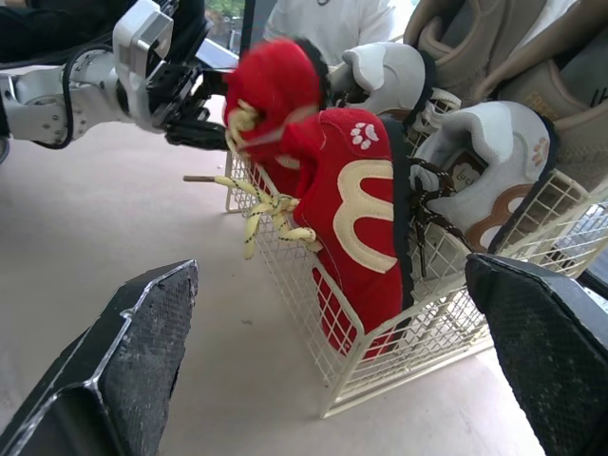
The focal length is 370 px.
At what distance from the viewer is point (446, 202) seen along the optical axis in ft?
0.710

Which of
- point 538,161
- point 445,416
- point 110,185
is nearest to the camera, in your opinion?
point 538,161

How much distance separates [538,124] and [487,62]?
0.285 feet

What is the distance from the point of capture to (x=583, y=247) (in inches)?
9.94

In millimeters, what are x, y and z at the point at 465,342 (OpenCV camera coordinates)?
(139, 97, 316)

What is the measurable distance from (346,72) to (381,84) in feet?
0.120

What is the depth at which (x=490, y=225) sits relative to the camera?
220 mm

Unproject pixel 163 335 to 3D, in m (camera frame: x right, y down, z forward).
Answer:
(-0.030, 0.023, 0.081)

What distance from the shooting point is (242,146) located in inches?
10.63

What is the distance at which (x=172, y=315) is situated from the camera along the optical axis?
0.086 meters

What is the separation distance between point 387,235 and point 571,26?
0.154 meters

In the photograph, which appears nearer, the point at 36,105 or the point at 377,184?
the point at 377,184

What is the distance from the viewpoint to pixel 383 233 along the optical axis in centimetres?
21.3

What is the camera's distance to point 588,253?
257mm

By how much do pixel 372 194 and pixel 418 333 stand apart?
0.377ft

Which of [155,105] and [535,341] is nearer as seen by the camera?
[535,341]

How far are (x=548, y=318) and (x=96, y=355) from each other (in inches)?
3.21

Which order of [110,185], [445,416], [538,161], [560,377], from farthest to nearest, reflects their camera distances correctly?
[110,185] > [445,416] > [538,161] > [560,377]

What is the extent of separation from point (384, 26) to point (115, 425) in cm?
99.5

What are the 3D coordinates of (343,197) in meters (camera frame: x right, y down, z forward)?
(0.022, -0.018, 0.207)

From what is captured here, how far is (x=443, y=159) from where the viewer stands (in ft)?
0.729

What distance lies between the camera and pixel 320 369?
28.9cm

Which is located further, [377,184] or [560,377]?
[377,184]
